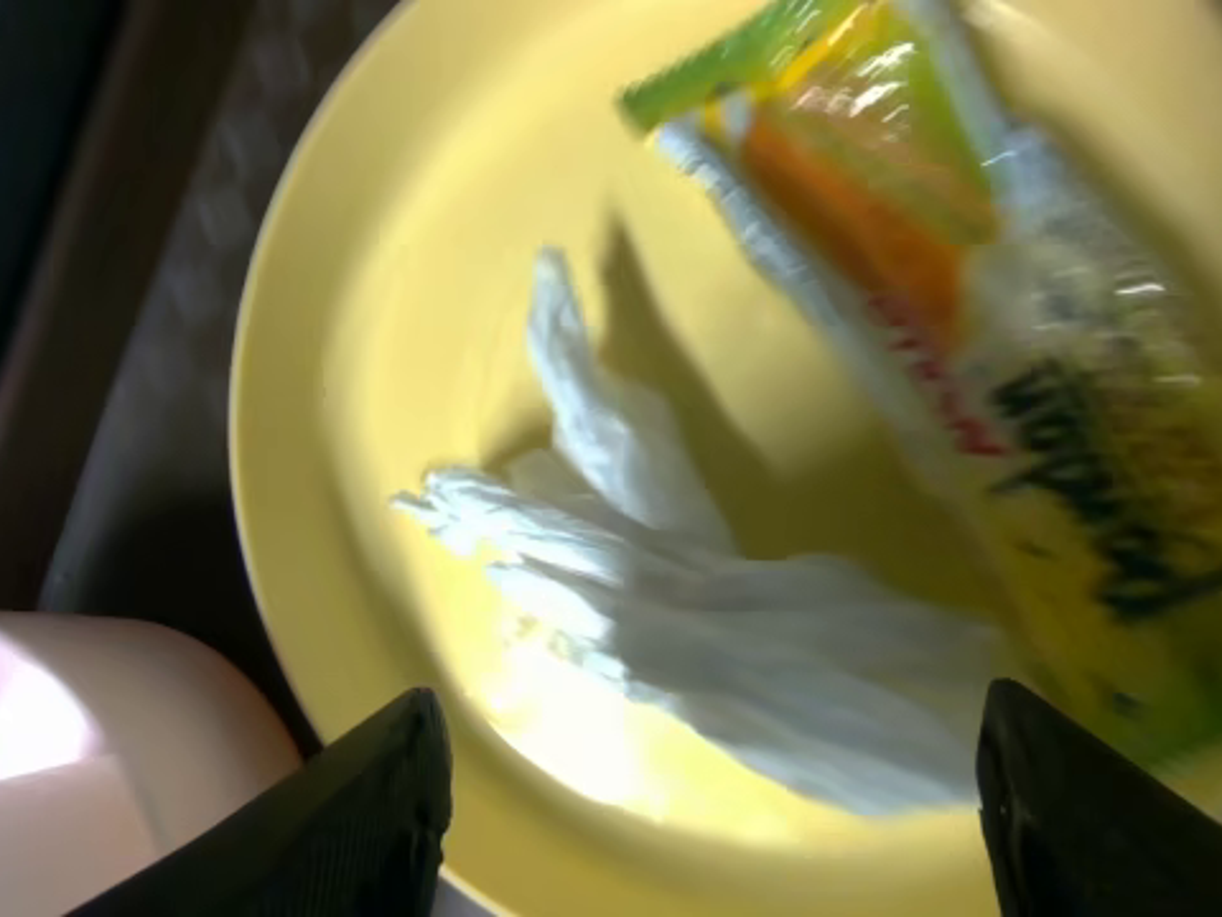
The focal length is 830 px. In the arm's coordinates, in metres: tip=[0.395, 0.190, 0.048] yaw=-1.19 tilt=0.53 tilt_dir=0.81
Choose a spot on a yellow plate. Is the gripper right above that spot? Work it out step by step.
Yellow plate: pixel (469, 161)
Where the gripper would land: (756, 680)
Error right in the picture ≈ -0.056 m
Error up in the picture ≈ 0.092 m
Picture right, in the arm's axes = (cos(yaw), sin(yaw)) = (cos(-1.19), sin(-1.19)) = (0.372, -0.928)
Picture up, in the arm's axes = (-sin(yaw), cos(yaw)) = (0.928, 0.372)
Move = error right * picture right + error up * picture up = -0.056 * (0.372, -0.928) + 0.092 * (0.928, 0.372) = (0.065, 0.086) m
Goal = tip + move = (0.395, 0.190) + (0.065, 0.086) = (0.460, 0.276) m
Length of the move = sqrt(0.065^2 + 0.086^2) = 0.108 m
Lined up (within 0.02 m)? 0.108 >= 0.02, so no
